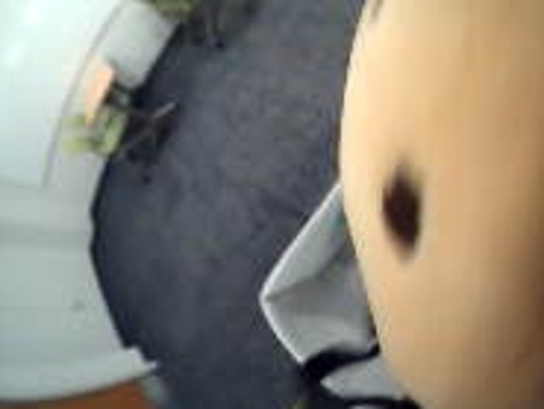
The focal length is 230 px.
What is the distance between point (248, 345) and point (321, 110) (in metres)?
1.41

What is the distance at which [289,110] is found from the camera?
1.29 meters

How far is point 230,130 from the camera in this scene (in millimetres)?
1547

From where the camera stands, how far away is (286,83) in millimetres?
1328

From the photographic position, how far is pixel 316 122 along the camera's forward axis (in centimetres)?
117.5

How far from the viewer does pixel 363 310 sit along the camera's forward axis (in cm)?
32.2

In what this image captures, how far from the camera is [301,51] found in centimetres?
128.9

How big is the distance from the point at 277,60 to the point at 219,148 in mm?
766

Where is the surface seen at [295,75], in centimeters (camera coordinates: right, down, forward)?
(15.4, -81.7, 129.5)

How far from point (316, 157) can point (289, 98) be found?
0.45 metres

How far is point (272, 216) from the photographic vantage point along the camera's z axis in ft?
4.14

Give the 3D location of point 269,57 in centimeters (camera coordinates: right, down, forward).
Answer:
(-1.8, -107.0, 144.8)

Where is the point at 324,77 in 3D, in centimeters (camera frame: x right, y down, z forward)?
(31.1, -72.3, 116.8)

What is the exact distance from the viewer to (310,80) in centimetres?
122.6

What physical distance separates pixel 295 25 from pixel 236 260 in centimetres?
169.9

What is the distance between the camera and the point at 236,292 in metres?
1.33

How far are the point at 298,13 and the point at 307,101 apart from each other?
2.814 feet

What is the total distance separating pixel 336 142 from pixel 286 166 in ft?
1.00
